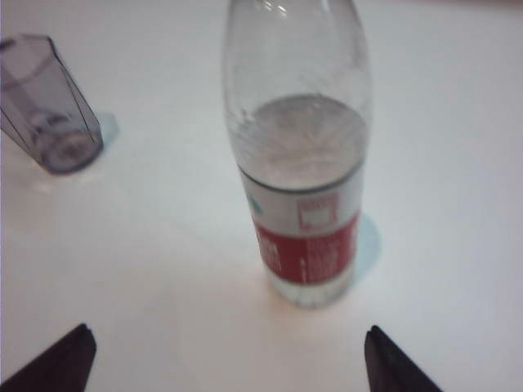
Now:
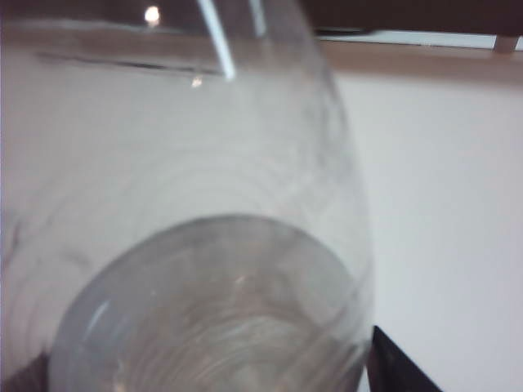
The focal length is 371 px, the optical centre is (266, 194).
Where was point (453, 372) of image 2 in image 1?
[428, 214]
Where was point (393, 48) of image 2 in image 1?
out of view
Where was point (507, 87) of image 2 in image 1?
[512, 14]
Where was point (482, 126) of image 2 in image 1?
[484, 48]
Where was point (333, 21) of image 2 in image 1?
out of view
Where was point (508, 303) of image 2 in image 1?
[474, 175]
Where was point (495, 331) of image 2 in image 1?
[461, 192]
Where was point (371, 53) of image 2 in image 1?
out of view
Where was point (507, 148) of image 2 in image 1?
[501, 67]
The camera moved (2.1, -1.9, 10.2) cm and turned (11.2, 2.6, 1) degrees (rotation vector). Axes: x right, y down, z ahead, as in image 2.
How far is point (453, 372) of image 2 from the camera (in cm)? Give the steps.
Match in image 1: (428, 214)
Lens distortion: small
With the camera's turn undone = (428, 214) rotated by (-11.2, -2.6, -1) degrees = (414, 285)
Parallax in y = 285 − 372 = -87 px
Pixels from centre = 285 − 194 = 91 px
Depth = (focal length × move down − pixels from centre × move ahead) / parallax = (371 × (-1.9) − 91 × 10.2) / (-87) = (-704.9 − 928.2) / (-87) = -1633.1 / (-87) = 18.8 cm
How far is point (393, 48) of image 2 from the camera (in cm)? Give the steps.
Match in image 1: out of view, so can't triangulate
Depth ≈ 49.6 cm
